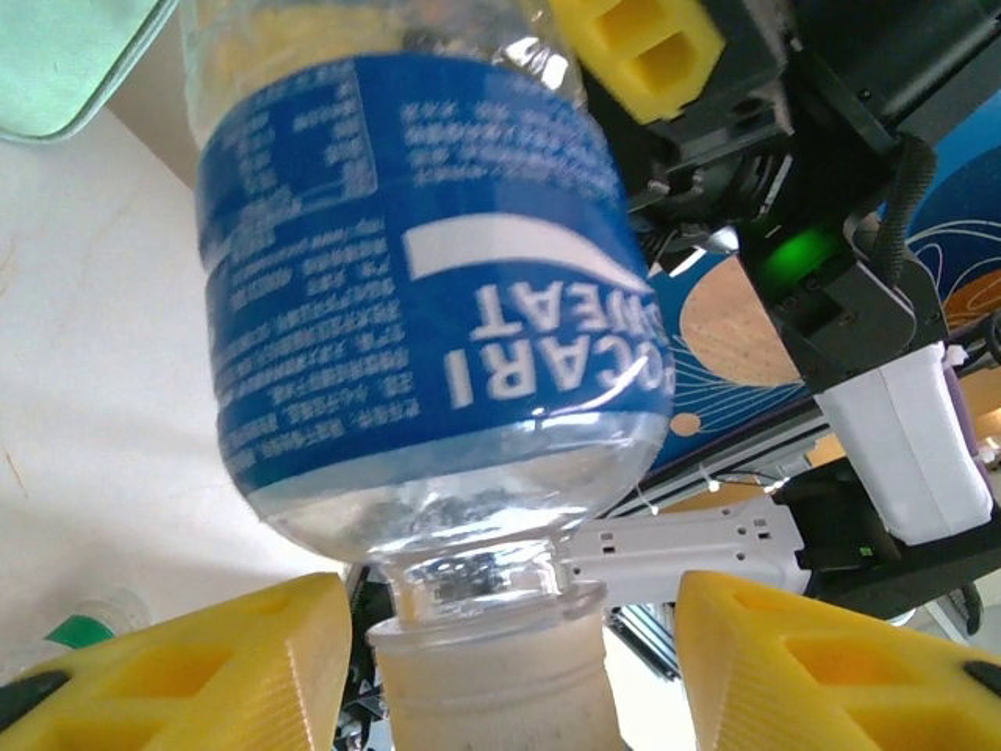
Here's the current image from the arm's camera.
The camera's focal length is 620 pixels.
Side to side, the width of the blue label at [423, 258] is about 5.7 centimetres.
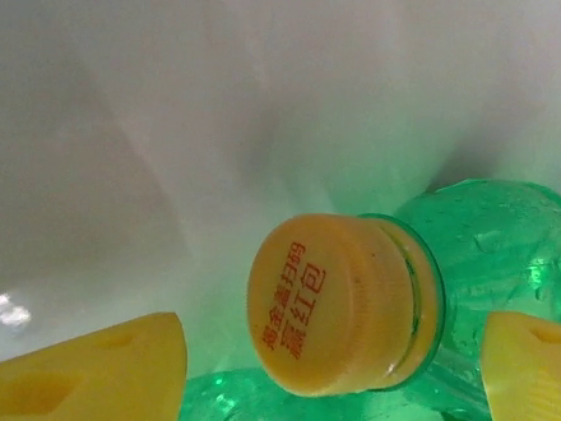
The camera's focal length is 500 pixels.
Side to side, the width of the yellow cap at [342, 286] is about 3.3 centimetres.
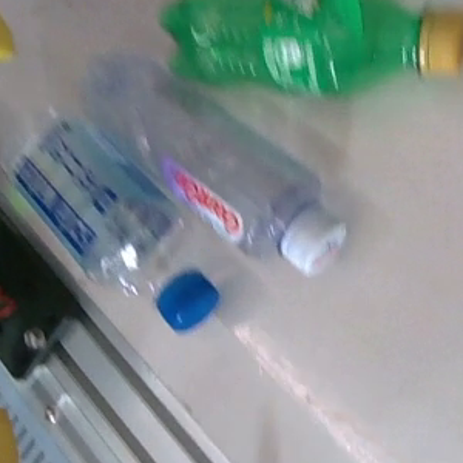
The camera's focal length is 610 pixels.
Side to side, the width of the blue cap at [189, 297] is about 3.2 centimetres.
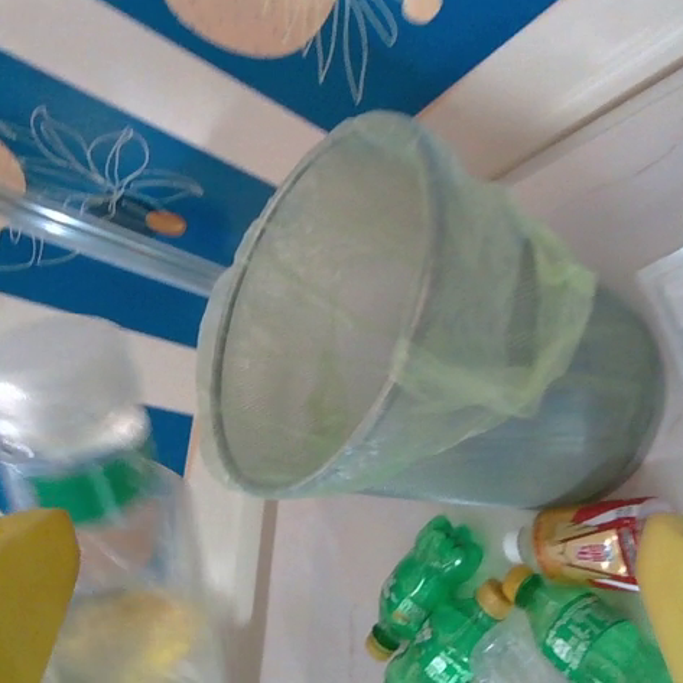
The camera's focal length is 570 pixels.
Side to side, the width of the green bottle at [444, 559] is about 4.9 centimetres.
